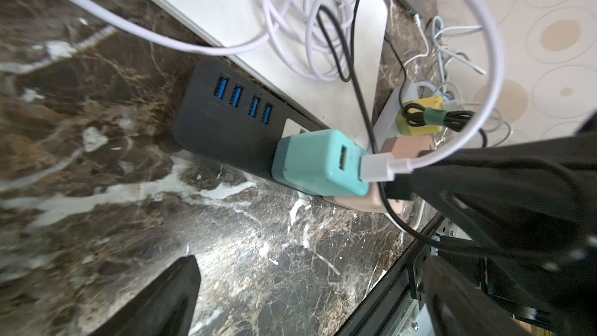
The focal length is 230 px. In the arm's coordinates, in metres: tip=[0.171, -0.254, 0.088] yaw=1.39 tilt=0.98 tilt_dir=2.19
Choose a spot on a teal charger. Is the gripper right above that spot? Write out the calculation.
Teal charger: at (316, 158)
Where the gripper would land: (222, 238)
Gap right in the picture: about 0.017 m
Gap up in the picture: about 0.045 m
Picture right, in the arm's axes = (cos(yaw), sin(yaw)) = (cos(1.39), sin(1.39)) = (0.180, 0.984)
Picture up, in the arm's axes = (-sin(yaw), cos(yaw)) = (-0.984, 0.180)
Move = gap right * picture right + gap up * picture up = 0.017 * (0.180, 0.984) + 0.045 * (-0.984, 0.180) = (-0.041, 0.025) m
Target = tip + move = (0.171, -0.254) + (-0.041, 0.025) = (0.130, -0.229) m
Length of the move = sqrt((-0.041)^2 + 0.025^2) = 0.048 m
Lined up (within 0.02 m)? 0.048 >= 0.02, so no
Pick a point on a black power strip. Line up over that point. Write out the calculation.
Black power strip: at (232, 123)
Where the gripper would land: (222, 238)
Gap right in the picture: about -0.013 m, after correcting for the viewing angle (in raw pixels, the point is right of the landing spot)
Gap up in the picture: about 0.063 m
Picture right, in the arm's axes = (cos(yaw), sin(yaw)) = (cos(1.39), sin(1.39)) = (0.180, 0.984)
Picture up, in the arm's axes = (-sin(yaw), cos(yaw)) = (-0.984, 0.180)
Move = gap right * picture right + gap up * picture up = -0.013 * (0.180, 0.984) + 0.063 * (-0.984, 0.180) = (-0.064, -0.001) m
Target = tip + move = (0.171, -0.254) + (-0.064, -0.001) = (0.107, -0.255) m
Length of the move = sqrt((-0.064)^2 + (-0.001)^2) = 0.064 m
Lined up before moving (within 0.02 m)? 0.064 >= 0.02, so no
